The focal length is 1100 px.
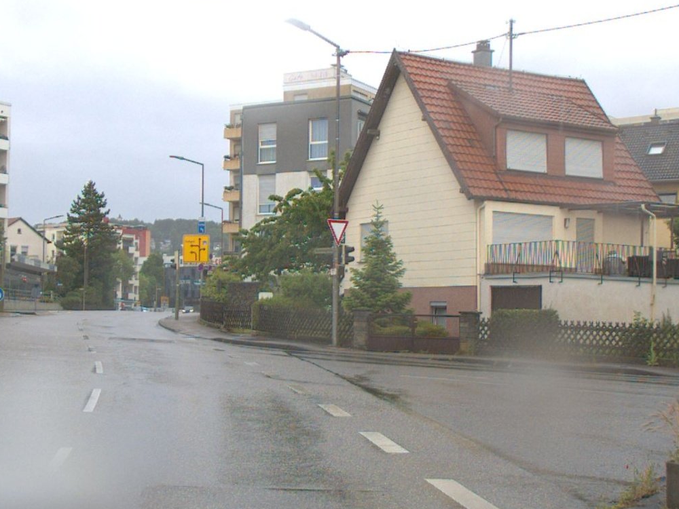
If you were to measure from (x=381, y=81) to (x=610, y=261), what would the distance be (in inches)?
365

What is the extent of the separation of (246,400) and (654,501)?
26.2 ft

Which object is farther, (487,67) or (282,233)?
(282,233)

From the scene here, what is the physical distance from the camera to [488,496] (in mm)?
8661

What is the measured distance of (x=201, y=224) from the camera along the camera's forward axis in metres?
62.3

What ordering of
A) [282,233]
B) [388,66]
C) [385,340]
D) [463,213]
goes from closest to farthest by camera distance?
[385,340]
[463,213]
[388,66]
[282,233]

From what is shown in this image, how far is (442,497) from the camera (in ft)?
27.9

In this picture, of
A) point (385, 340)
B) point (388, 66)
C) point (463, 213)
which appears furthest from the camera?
point (388, 66)

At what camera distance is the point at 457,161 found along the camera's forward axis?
110ft

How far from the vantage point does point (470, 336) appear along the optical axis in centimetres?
2909

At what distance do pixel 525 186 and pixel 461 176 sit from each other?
238cm

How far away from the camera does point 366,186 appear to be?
125 feet

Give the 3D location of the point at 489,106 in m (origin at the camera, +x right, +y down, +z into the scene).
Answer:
(4.63, -4.36, 34.52)

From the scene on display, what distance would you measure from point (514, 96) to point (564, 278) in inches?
351

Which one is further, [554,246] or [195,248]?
[195,248]

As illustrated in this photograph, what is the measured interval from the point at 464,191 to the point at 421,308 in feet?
14.2

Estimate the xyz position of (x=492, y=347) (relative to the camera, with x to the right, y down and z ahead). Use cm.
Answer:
(405, 237, 2928)

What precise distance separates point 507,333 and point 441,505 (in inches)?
822

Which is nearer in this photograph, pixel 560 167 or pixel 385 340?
pixel 385 340

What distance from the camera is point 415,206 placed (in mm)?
35796

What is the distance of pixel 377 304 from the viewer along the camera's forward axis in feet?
105

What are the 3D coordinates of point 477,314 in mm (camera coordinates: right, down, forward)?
(3632, 1514, 29109)

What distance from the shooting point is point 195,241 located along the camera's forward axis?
62094 millimetres
